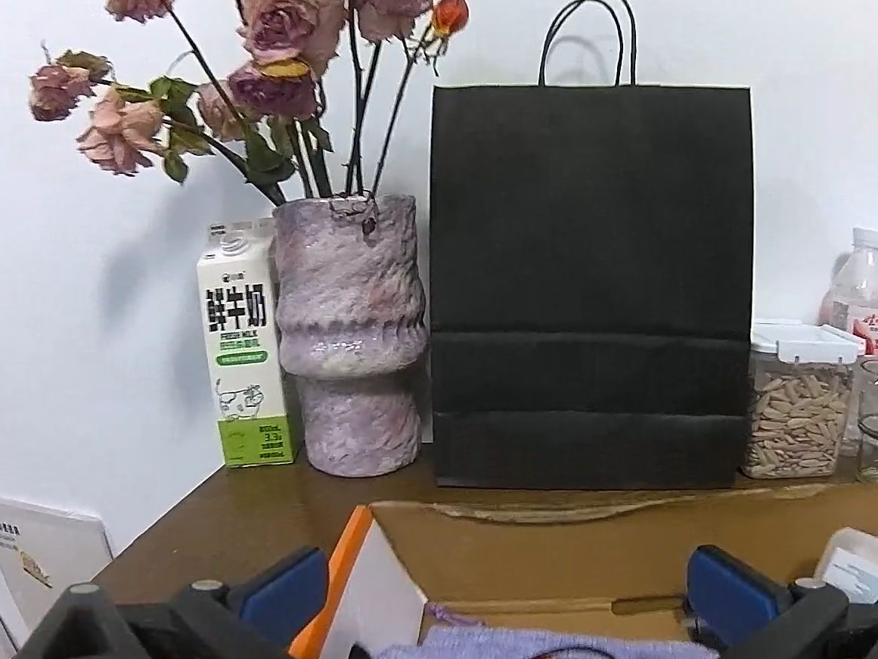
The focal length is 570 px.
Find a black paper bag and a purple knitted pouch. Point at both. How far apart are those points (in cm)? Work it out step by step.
Black paper bag: pixel (590, 284), depth ≈ 41.9 cm
Purple knitted pouch: pixel (476, 651), depth ≈ 21.5 cm
Difference across the image ≈ 20.8 cm
Depth difference = 41.9 - 21.5 = 20.4 cm
Straight-line distance = sqrt(difference across the image^2 + depth difference^2) = sqrt(20.8^2 + 20.4^2) = 29.1 cm
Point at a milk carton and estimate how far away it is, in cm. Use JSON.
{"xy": [246, 359], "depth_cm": 47.7}
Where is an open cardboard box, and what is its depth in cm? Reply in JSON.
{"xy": [635, 548], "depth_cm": 29.5}
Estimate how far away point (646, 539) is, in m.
0.29
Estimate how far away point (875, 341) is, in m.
0.45
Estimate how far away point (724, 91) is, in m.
0.35
